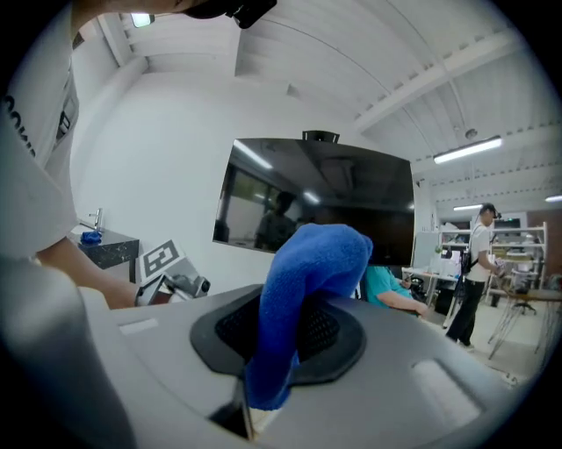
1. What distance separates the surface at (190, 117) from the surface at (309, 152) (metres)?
~1.321 metres
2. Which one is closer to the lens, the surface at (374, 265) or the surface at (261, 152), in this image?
the surface at (374, 265)
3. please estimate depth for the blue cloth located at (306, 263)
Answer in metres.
~0.076 metres
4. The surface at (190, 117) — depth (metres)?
~1.004 metres
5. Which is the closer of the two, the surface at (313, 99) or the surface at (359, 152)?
the surface at (359, 152)
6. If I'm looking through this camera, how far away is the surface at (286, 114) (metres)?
~1.327 metres
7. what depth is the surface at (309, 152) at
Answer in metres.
~0.737 metres
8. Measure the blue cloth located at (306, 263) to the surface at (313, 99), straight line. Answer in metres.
~2.226 metres
